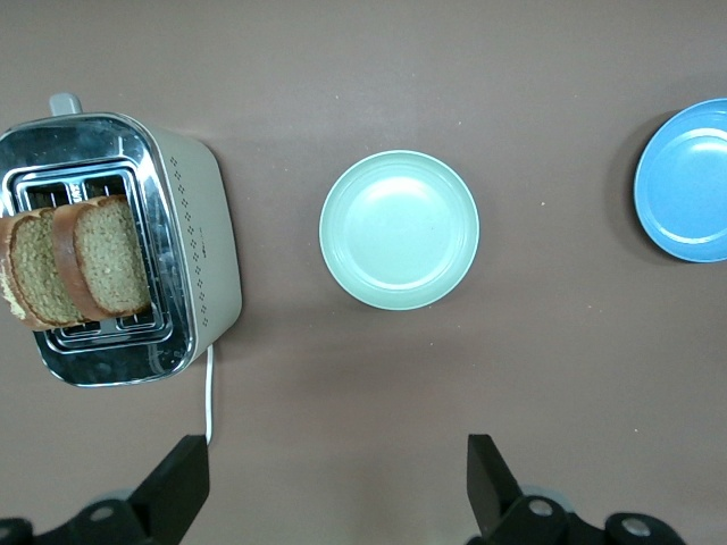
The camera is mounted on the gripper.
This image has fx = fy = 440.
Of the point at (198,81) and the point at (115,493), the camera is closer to the point at (198,81).
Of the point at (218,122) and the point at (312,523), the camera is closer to the point at (218,122).
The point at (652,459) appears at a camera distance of 25 inches.
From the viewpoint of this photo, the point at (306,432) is 24 inches away.
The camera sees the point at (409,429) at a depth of 24 inches.
